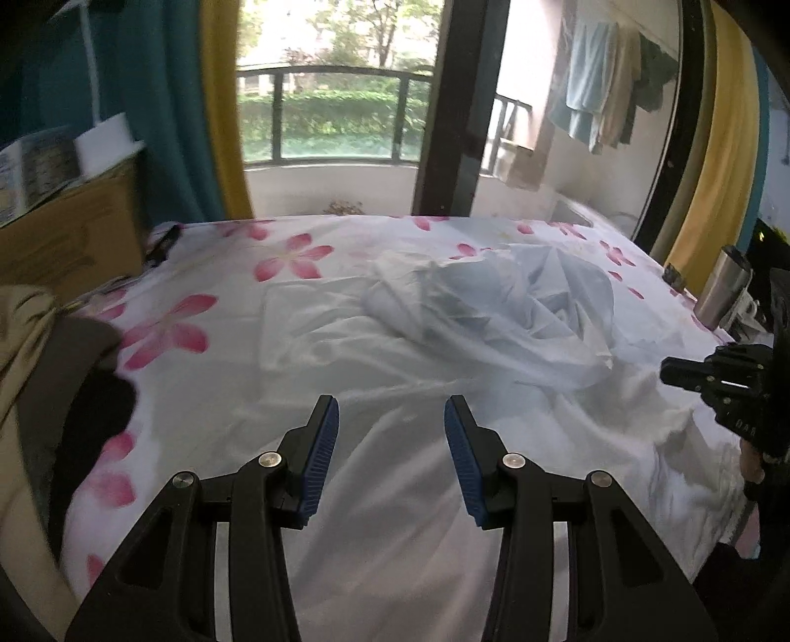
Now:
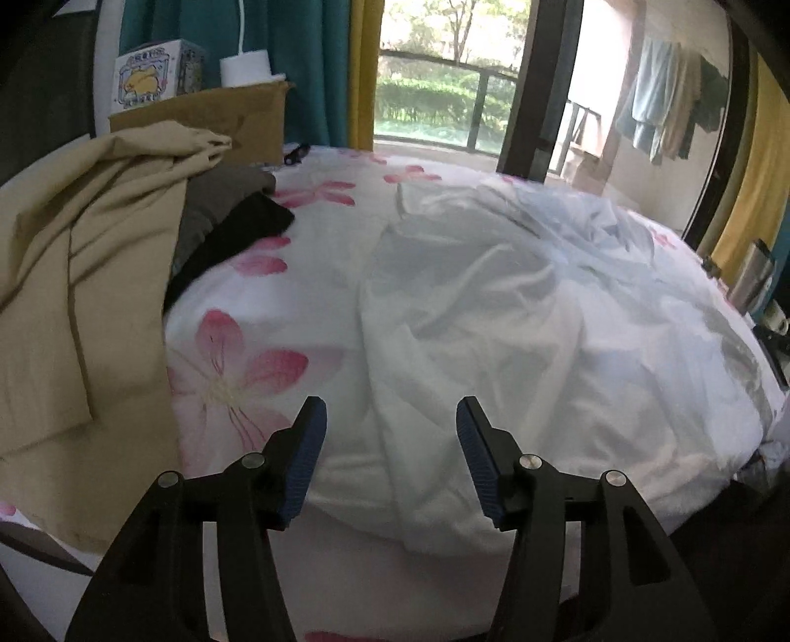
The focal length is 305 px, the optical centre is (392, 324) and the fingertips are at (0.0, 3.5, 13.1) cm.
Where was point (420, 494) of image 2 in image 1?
out of view
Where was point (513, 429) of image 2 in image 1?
out of view
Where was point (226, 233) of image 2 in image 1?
[72, 452]
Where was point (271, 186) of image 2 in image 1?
[115, 340]
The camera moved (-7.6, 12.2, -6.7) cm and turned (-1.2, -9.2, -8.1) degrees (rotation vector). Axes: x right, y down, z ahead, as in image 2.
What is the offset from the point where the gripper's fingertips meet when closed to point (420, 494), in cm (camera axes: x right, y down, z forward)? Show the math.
Same point in image 1: out of view, so can't triangulate
Depth by eye ≈ 11.1 cm
Right of the camera ≈ 1.2 cm
Down from the camera ≈ 7.0 cm
Offset = (right, down, depth) - fingertips = (1.2, 7.0, 11.1) - (0.0, 3.5, 13.1) = (1.2, 3.5, -2.0) cm
Between the fingers? no
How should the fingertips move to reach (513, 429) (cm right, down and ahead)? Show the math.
Same point in image 1: out of view, so can't triangulate
Depth by eye ≈ 13.8 cm
Right of the camera ≈ 6.1 cm
Down from the camera ≈ 5.3 cm
Offset = (right, down, depth) - fingertips = (6.1, 5.3, 13.8) - (0.0, 3.5, 13.1) = (6.1, 1.8, 0.7) cm
Between the fingers? no
